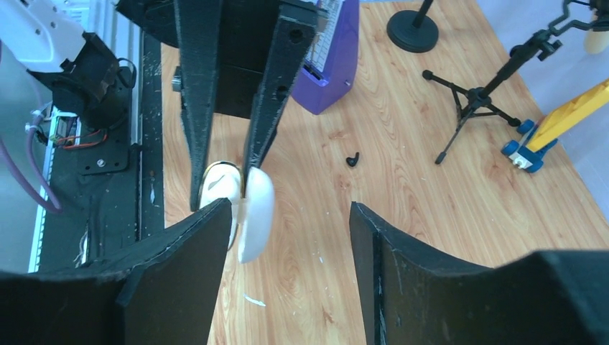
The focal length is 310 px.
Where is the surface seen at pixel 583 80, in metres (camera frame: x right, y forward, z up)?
(0.481, 0.521, 0.153)

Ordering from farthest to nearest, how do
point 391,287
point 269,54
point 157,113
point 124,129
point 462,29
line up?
point 462,29 → point 157,113 → point 124,129 → point 269,54 → point 391,287

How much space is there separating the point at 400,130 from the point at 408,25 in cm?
25.4

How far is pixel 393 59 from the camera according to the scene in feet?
2.021

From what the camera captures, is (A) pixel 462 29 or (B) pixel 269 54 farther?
(A) pixel 462 29

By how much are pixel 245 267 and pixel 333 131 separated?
26.4 cm

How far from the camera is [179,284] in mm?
88

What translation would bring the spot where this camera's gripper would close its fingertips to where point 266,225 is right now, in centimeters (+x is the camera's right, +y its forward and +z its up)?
(-1.3, 1.4, -1.1)

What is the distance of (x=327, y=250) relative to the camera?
0.446m

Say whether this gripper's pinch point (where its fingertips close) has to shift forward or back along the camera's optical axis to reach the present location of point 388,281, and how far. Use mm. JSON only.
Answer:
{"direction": "back", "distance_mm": 65}

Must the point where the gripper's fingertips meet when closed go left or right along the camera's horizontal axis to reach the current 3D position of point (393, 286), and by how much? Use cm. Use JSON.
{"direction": "right", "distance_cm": 3.0}

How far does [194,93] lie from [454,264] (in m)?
0.148

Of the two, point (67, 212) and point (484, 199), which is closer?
point (67, 212)

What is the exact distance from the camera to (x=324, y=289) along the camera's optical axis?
423 millimetres

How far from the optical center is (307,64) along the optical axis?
497 millimetres

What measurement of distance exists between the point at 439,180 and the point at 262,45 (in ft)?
1.410

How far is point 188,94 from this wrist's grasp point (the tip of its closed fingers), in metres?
0.083

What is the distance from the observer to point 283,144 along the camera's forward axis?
510mm

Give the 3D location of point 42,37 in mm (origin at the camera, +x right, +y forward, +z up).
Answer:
(-273, 322, 141)

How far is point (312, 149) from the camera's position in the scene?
0.513 metres

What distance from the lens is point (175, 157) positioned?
0.482m

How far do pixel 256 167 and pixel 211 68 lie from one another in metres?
0.057

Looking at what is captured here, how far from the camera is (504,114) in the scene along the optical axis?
1.804ft

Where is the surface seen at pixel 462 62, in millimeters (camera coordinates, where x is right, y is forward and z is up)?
(333, 633, 223)

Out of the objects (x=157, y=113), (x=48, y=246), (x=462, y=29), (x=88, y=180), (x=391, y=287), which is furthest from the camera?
(x=462, y=29)

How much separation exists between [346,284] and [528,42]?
409 millimetres

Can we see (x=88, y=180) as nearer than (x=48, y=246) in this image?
No
